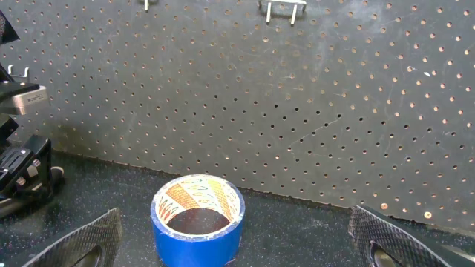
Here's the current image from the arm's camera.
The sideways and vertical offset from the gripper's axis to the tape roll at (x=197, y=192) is 2in left and 5in down.
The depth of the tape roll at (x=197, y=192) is 11in.
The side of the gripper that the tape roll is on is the left.
